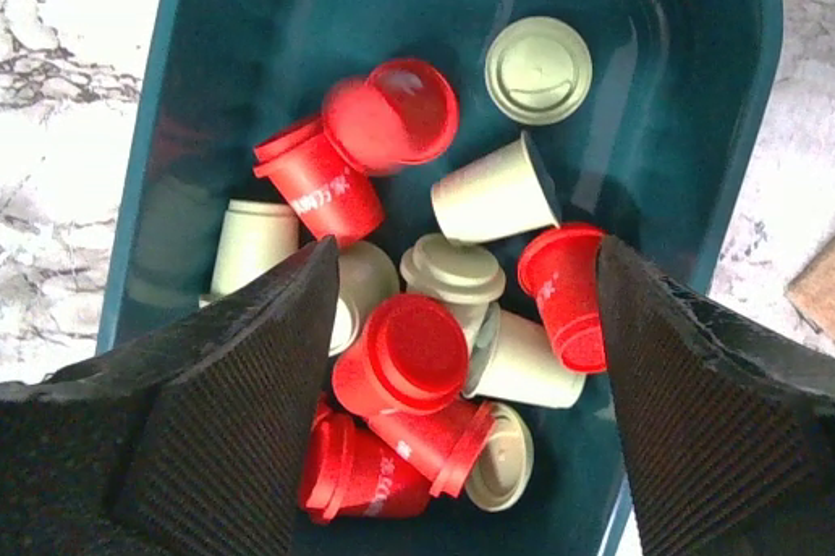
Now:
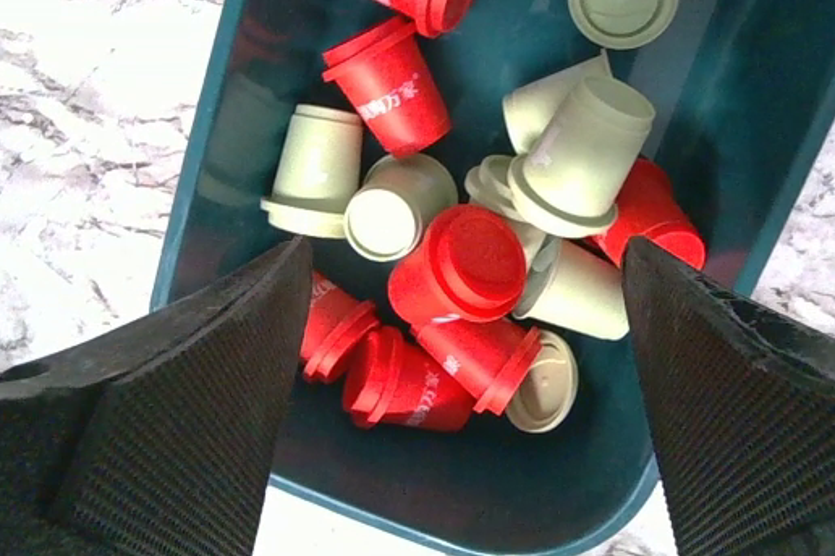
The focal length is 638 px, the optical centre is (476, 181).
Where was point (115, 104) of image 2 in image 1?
[50, 211]
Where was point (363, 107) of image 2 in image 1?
[295, 202]
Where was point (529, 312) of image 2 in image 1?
[477, 389]
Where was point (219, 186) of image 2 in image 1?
[151, 288]
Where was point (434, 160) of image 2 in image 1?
[372, 245]
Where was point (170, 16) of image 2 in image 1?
[99, 121]
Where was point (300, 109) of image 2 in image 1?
[233, 205]
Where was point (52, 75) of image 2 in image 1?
out of view
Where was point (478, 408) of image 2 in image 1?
[433, 491]
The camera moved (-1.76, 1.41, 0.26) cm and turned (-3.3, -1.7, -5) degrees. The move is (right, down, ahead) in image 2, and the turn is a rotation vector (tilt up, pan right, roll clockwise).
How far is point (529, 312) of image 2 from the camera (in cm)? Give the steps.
In image 1: (477, 389)
Lens distortion: small
Corrected for the turn = (477, 389) rotated by (3.3, 1.7, 5) degrees = (479, 349)
Parallax in x = 479 - 529 = -50 px
Pixels from centre = 479 - 476 = 3 px
Depth = (focal length · move right - pixels from centre · move ahead) / parallax = (638 · (-1.76) - 3 · 0.26) / (-50) = (-1122.88 - 0.78) / (-50) = -1123.66 / (-50) = 22.5 cm
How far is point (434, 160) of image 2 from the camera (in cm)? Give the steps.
In image 1: (372, 245)
Lens distortion: small
Corrected for the turn = (372, 245) rotated by (3.3, 1.7, 5) degrees = (388, 200)
Parallax in x = 388 - 434 = -46 px
Pixels from centre = 388 - 476 = -88 px
Depth = (focal length · move right - pixels from centre · move ahead) / parallax = (638 · (-1.76) - (-88) · 0.26) / (-46) = (-1122.88 - (-22.88)) / (-46) = -1100 / (-46) = 23.9 cm
